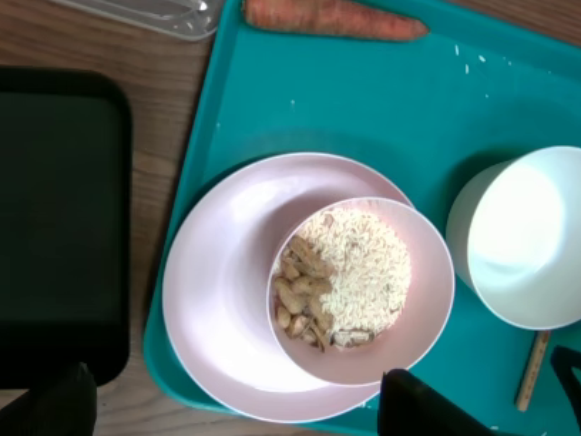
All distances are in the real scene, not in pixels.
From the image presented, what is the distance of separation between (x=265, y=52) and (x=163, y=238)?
140 mm

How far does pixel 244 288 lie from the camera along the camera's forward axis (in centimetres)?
31.3

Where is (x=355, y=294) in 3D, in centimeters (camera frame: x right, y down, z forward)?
(4.2, 5.1, 31.4)

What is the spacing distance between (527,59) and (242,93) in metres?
0.20

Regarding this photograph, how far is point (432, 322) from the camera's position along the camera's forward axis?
1.013ft

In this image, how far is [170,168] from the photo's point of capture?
0.983 feet

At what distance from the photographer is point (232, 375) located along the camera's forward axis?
0.32 metres

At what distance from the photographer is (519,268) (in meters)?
0.36

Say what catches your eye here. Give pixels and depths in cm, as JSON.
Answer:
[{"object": "plate", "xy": [225, 294], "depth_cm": 31.0}]

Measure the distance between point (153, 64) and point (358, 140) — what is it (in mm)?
145

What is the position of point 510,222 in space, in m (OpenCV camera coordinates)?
(0.158, 0.004, 0.353)

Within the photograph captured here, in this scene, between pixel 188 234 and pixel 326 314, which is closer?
pixel 188 234

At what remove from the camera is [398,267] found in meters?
0.32

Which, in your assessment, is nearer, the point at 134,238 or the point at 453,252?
the point at 134,238

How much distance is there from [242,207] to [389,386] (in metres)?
0.21

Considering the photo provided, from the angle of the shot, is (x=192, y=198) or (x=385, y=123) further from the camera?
(x=385, y=123)

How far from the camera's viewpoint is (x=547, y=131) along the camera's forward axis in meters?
0.36

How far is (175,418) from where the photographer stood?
325 mm
